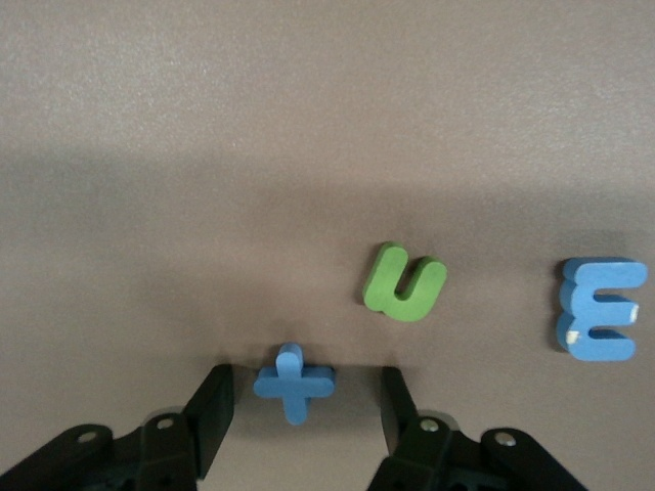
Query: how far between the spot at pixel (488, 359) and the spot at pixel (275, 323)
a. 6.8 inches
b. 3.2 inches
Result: b. 3.2 inches
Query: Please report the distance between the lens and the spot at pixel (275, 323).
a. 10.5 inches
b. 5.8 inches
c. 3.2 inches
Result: b. 5.8 inches
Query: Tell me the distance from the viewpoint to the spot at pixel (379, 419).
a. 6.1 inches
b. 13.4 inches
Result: a. 6.1 inches
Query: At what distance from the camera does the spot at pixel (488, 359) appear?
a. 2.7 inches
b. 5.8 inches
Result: b. 5.8 inches
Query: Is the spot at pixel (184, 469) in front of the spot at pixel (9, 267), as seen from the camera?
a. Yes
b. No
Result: a. Yes
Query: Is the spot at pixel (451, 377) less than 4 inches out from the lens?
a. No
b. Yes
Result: a. No
